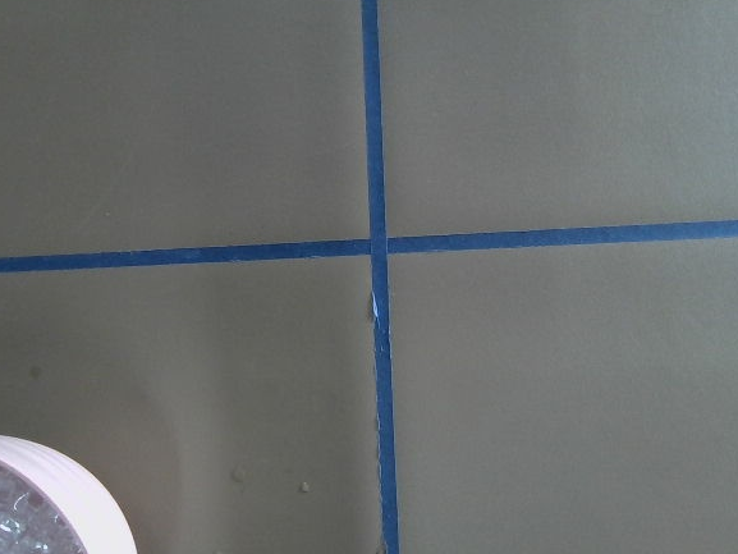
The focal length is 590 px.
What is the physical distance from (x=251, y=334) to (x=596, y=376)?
215mm

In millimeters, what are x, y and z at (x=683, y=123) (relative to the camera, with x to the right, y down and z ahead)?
(190, -93, 353)

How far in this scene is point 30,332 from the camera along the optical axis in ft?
1.30

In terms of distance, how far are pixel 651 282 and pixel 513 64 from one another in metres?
0.16

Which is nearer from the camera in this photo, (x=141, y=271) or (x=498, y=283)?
(x=498, y=283)

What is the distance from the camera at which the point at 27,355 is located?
39.5cm

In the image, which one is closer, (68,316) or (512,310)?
(512,310)

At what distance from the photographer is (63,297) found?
0.39 m

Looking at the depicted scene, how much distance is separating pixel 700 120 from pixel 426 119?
0.17 metres

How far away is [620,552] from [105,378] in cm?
34.0

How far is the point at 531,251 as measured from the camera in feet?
1.19

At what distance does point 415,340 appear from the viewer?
0.37 metres

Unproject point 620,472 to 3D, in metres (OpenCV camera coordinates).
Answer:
(0.152, 0.118, 0.356)

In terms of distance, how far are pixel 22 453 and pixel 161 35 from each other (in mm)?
265

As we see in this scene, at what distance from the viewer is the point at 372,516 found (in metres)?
0.37

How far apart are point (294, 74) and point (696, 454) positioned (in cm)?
33.9

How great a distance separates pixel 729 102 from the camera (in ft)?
1.15

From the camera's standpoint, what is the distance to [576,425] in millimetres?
359

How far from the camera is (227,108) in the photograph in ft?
1.25

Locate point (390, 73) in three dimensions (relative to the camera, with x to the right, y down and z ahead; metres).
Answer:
(0.014, -0.129, 0.371)

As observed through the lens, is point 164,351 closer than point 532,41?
No
